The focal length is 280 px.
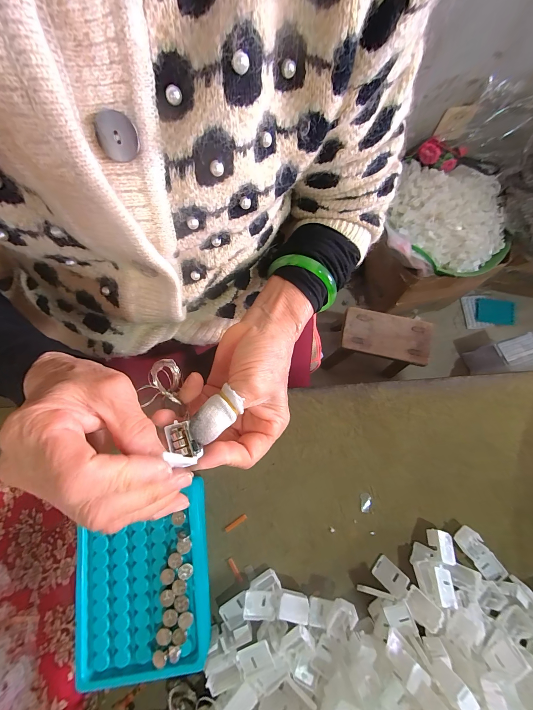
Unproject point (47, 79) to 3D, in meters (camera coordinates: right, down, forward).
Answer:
(-0.080, -0.100, 0.101)

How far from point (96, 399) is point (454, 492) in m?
0.322

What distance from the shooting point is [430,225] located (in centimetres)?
73.2

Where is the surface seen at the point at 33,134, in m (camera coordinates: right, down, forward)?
(-0.094, -0.088, 0.111)

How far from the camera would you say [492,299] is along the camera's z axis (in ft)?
3.369

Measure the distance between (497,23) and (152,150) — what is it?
93.0 centimetres

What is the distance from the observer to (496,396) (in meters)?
0.290

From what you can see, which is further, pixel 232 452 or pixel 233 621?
pixel 233 621

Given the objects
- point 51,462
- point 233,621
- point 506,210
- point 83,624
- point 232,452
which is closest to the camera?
point 51,462

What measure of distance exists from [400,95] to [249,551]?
1.297ft

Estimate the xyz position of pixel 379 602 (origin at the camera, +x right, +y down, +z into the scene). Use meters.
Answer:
(0.098, 0.214, 0.239)

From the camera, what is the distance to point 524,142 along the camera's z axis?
0.683 meters

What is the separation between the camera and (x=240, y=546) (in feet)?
0.849

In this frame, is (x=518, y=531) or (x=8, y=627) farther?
(x=518, y=531)

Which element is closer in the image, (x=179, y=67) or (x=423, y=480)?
(x=179, y=67)

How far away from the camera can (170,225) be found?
17.8 cm

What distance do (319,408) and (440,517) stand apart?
0.153 metres

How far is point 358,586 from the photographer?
252mm

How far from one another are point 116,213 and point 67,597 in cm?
31.3

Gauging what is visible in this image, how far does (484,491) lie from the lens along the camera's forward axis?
27.0 centimetres

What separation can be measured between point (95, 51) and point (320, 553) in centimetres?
36.8

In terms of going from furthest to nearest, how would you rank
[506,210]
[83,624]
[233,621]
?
[506,210] > [233,621] > [83,624]

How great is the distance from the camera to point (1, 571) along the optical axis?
9.58 inches
